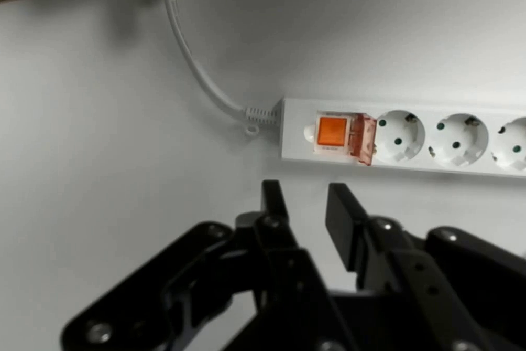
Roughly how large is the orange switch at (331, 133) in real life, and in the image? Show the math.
Real size ≈ 2.2 cm
Edge pixels: (331, 145), (332, 117)
Apparent size = √((332 - 331)² + (145 - 117)²) = 28 px
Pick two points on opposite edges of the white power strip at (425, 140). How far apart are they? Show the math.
Real size ≈ 4.8 cm
Edge pixels: (423, 170), (428, 105)
Apparent size = √((428 - 423)² + (170 - 105)²) = 65 px
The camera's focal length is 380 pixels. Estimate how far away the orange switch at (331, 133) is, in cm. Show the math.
Distance = focal length · real size / apparent size = 380 · 2.2 / 28 = 29.9 cm
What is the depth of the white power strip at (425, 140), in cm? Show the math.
Distance = focal length · real size / apparent size = 380 · 4.8 / 65 = 28.1 cm
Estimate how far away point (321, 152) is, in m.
0.305
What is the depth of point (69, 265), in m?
0.415
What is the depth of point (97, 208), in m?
0.389
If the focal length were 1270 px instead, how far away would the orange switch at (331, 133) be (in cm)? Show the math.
Distance = focal length · real size / apparent size = 1270 · 2.2 / 28 = 99.8 cm
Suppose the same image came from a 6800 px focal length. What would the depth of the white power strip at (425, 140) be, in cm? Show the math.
Distance = focal length · real size / apparent size = 6800 · 4.8 / 65 = 502.2 cm
